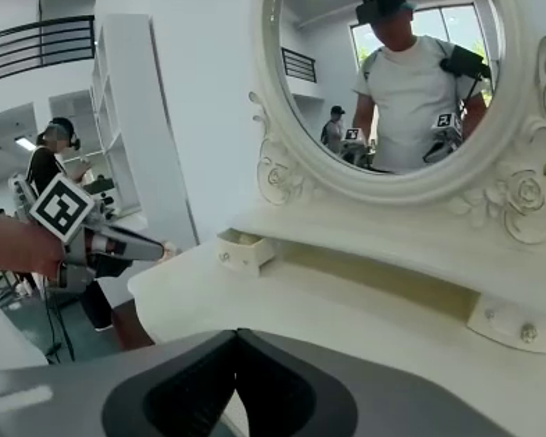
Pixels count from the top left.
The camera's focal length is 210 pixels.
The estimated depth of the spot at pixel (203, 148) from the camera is 0.880 metres.
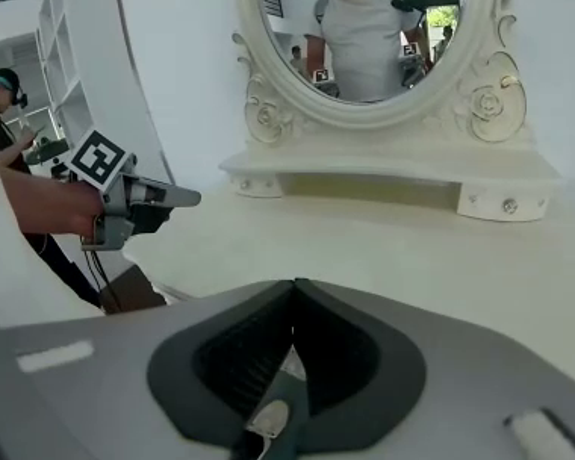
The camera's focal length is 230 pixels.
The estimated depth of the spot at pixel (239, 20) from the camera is 0.412 metres.
